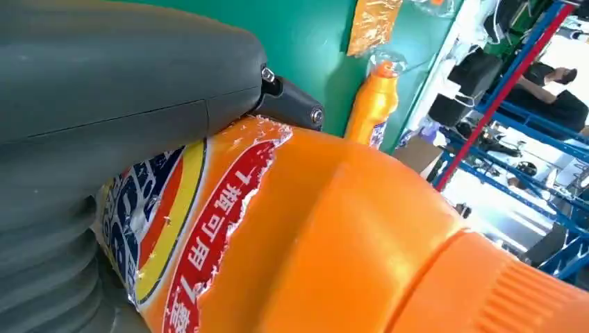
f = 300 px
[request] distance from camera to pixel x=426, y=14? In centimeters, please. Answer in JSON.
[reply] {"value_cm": 60.4}
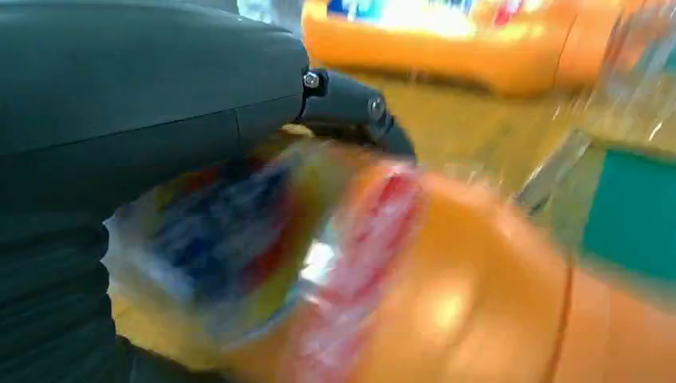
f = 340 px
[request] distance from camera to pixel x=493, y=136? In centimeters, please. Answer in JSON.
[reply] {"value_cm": 25.0}
